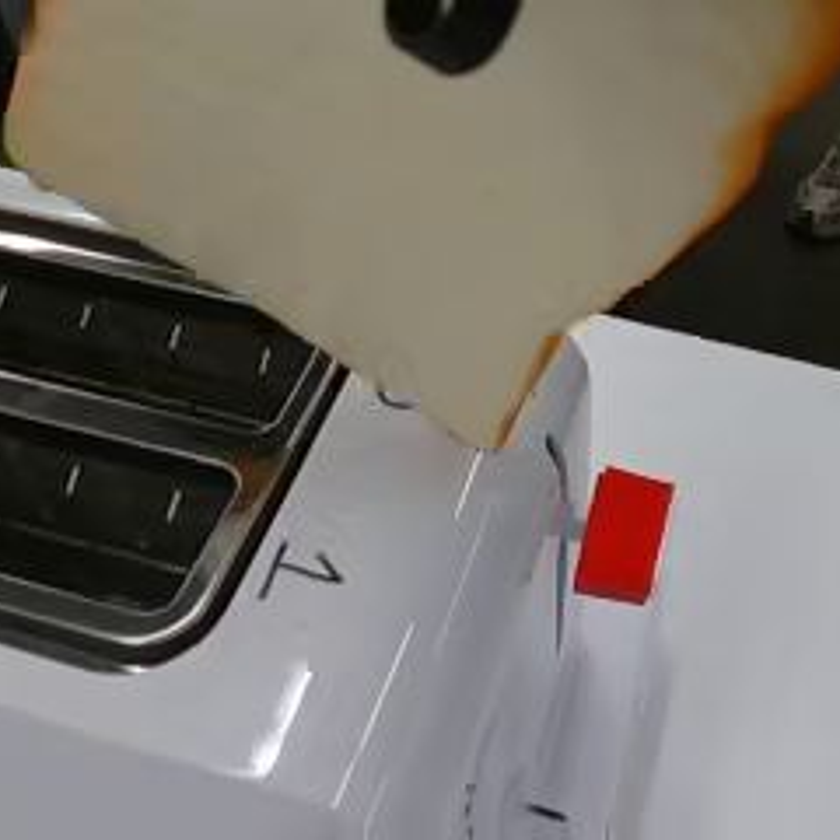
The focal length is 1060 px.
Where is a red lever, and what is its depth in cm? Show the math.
Location: (624, 530)
Endpoints: (585, 528), (661, 544)
Size in pixels = √((661 - 585)² + (544 - 528)²) = 78 px
Real size ≈ 1.9 cm
Distance = focal length · real size / size in pixels = 1060 · 1.9 / 78 = 25.8 cm
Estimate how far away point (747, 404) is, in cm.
54.1
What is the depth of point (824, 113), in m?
2.102
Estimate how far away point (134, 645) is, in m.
0.202
